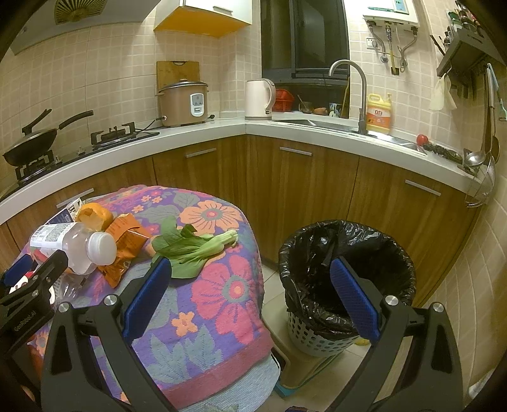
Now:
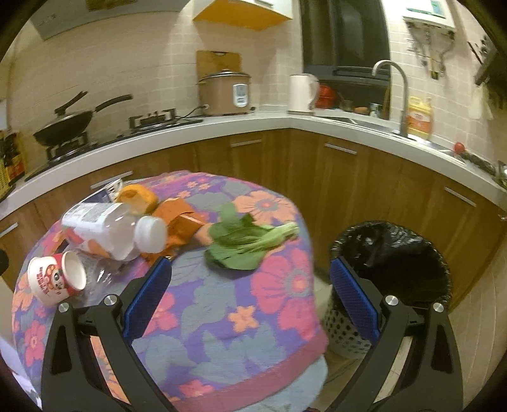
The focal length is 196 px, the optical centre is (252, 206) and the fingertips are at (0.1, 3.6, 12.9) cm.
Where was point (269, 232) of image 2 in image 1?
[208, 241]
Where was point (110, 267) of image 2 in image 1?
[73, 282]
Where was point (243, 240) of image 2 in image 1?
[183, 250]
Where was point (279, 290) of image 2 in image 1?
[217, 296]
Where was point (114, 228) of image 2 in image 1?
[72, 246]
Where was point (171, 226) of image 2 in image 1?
[120, 241]
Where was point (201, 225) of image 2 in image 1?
[146, 238]
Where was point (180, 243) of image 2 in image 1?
[130, 257]
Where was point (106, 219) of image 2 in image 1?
[64, 237]
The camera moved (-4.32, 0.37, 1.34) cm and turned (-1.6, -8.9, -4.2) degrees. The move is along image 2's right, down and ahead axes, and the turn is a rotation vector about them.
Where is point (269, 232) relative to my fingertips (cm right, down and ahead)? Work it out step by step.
In image 1: (208, 241)
Lens distortion: small
With the camera's turn undone = (208, 241) rotated by (1.6, 8.9, 4.2) degrees = (237, 233)
Shift in x = 237 - 269 = -32 px
Pixels from centre = 237 - 252 = -15 px
Depth = (focal length * move right - pixels from centre * move ahead) / shift = (196 * (-4.32) - (-15) * 1.34) / (-32) = (-846.72 - (-20.1)) / (-32) = -826.62 / (-32) = 25.8 cm
Right of the camera ≈ 2.1 cm
Down from the camera ≈ 3.5 cm
Offset = (right, down, depth) - fingertips = (2.1, 3.5, 25.8) - (0.1, 3.6, 12.9) = (2.0, -0.1, 12.9) cm
Between the fingers? no
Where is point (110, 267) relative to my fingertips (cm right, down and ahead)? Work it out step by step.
In image 1: (73, 282)
Lens distortion: too large to triangulate
Depth by eye ≈ 19.6 cm
Right of the camera ≈ -18.6 cm
Down from the camera ≈ 8.1 cm
Offset = (right, down, depth) - fingertips = (-18.6, 8.1, 19.6) - (0.1, 3.6, 12.9) = (-18.7, 4.5, 6.7) cm
Between the fingers? no
